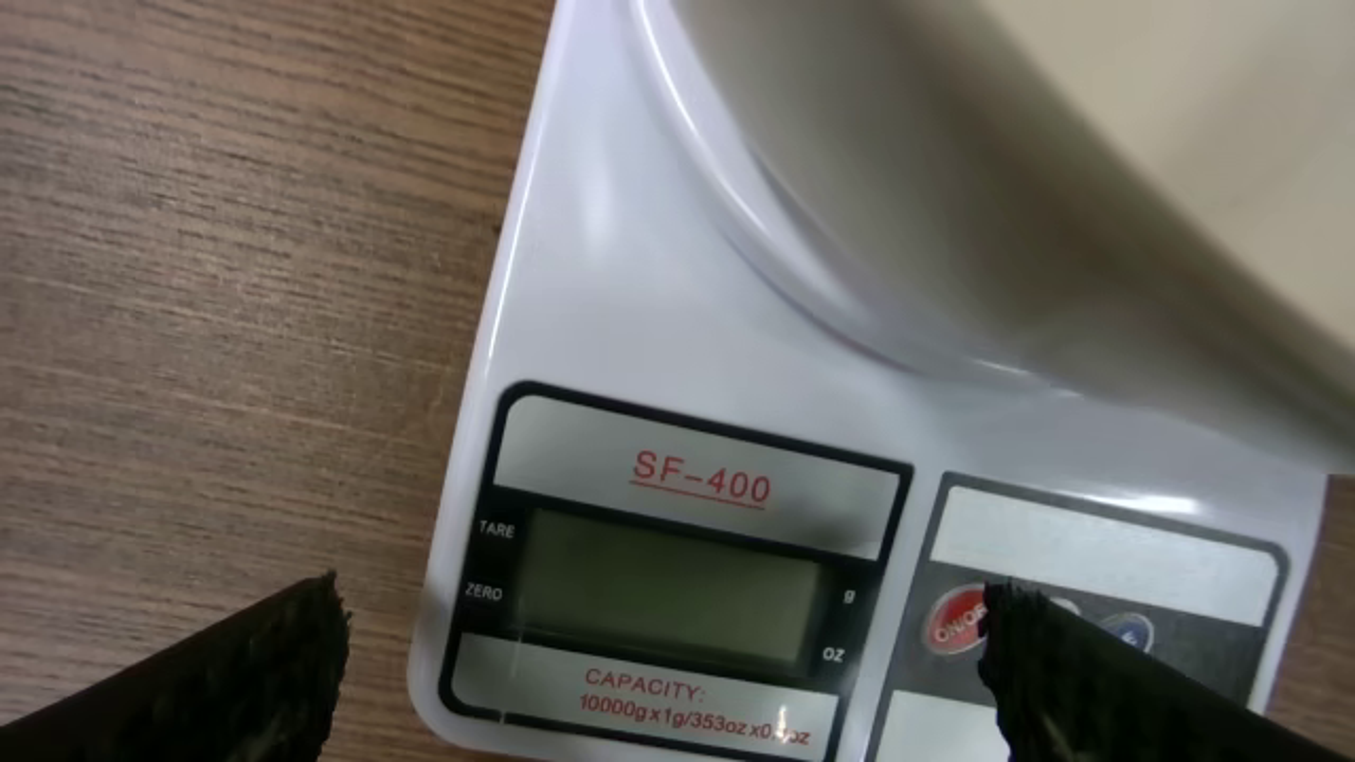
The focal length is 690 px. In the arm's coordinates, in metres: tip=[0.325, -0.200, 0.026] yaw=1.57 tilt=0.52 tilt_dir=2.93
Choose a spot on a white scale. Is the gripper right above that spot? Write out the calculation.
White scale: pixel (742, 504)
Spot straight below the gripper: (660, 597)
Error right in the picture ≈ 0.013 m
Error up in the picture ≈ 0.015 m
Picture right, in the arm's axes = (cos(yaw), sin(yaw)) = (cos(1.57), sin(1.57)) = (0.001, 1.000)
Picture up, in the arm's axes = (-sin(yaw), cos(yaw)) = (-1.000, 0.001)
Move = error right × picture right + error up × picture up = 0.013 × (0.001, 1.000) + 0.015 × (-1.000, 0.001) = (-0.015, 0.013) m
Target = tip + move = (0.325, -0.200) + (-0.015, 0.013) = (0.310, -0.187) m
Distance to move = √((-0.015)² + 0.013²) = 0.01985 m
Lined up (within 0.02 m)? 0.01985 < 0.02, so yes
